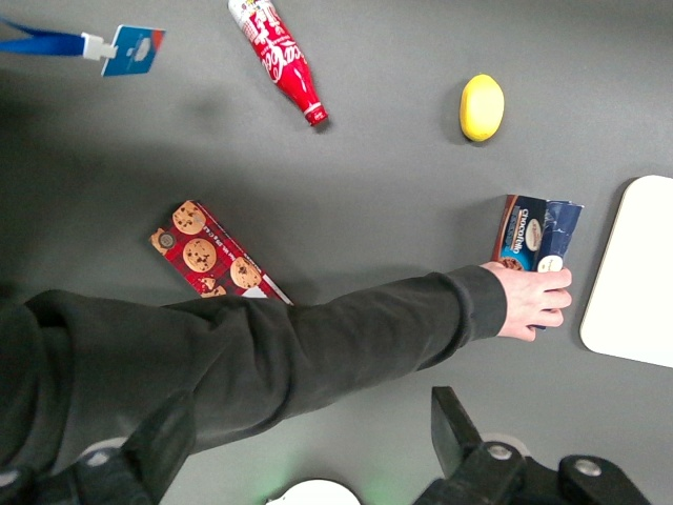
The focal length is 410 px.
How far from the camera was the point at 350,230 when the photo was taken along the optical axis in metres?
0.542

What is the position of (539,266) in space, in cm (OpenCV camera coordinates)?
(22.9, 1.0, 46.5)

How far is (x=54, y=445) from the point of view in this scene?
202mm

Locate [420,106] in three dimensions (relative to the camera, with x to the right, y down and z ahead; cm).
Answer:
(10.0, -18.7, 50.2)

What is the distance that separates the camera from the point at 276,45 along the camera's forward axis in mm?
456

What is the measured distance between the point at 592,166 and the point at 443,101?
0.218 metres

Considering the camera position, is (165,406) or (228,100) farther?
(228,100)

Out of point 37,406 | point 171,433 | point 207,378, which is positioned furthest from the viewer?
point 207,378

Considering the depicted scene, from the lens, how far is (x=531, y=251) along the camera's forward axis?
0.475 meters

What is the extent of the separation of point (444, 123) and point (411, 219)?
0.415ft

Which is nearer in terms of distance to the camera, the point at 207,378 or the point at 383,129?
the point at 207,378

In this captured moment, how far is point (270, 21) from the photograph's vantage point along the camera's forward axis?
454 millimetres

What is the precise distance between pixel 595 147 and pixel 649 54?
0.119 metres

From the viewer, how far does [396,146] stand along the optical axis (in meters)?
0.515

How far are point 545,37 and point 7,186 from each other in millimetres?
678

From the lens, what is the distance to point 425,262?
559mm

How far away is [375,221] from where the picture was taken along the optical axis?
541 millimetres

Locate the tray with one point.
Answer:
(636, 274)

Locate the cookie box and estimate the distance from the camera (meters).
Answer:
[536, 235], 0.470 meters
